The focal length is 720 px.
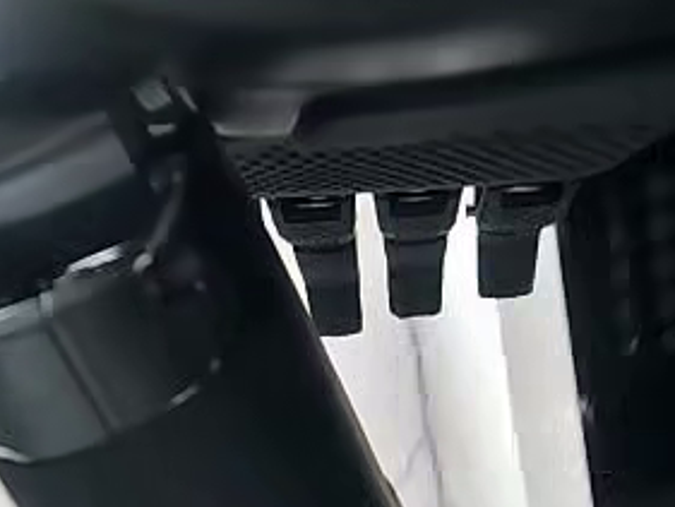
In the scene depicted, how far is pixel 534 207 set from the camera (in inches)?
5.27

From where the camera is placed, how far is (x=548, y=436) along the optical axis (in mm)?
397

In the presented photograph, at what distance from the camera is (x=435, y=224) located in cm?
13.5

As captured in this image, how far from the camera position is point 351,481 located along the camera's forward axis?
0.07 m

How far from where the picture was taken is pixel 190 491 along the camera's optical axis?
0.06 meters

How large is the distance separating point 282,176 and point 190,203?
3.1 centimetres

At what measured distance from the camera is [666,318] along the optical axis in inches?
17.38

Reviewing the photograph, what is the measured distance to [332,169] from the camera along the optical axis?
0.08 metres

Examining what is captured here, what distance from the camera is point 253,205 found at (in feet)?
0.21

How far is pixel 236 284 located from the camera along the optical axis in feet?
0.20

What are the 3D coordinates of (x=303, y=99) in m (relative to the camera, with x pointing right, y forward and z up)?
(-0.003, 0.059, 0.012)

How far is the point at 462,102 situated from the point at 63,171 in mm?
32

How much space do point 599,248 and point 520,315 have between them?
77mm

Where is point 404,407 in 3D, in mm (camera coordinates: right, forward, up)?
(68, 710, -155)

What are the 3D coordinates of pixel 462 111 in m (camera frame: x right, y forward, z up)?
(0.010, 0.061, 0.011)

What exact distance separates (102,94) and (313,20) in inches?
0.67
